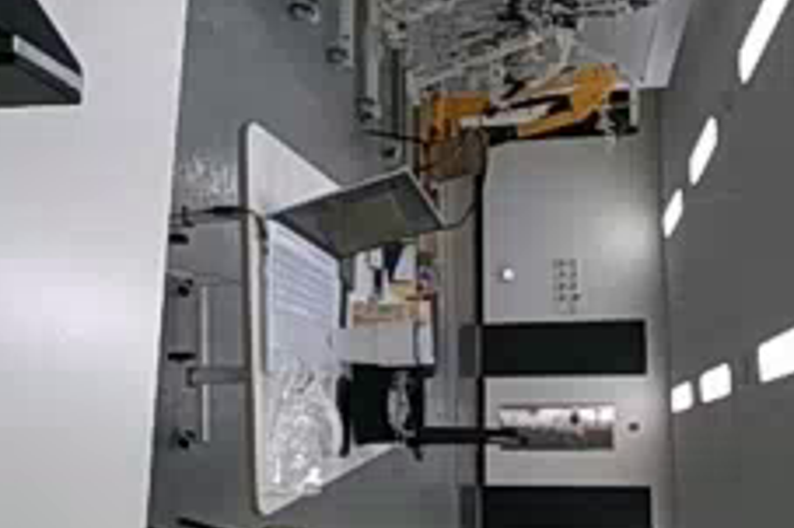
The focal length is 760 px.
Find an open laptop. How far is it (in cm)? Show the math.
Pixel: (390, 215)
Edges: (306, 235), (430, 196)
Span in pixels = √((430 − 306)² + (235 − 196)²) = 130 px
True span ≈ 21.7 cm
Distance = focal length × true span ÷ span in pixels = 760 × 21.7 ÷ 130 = 126.9 cm
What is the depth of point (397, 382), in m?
1.592
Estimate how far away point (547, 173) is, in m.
9.900
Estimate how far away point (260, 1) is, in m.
3.091
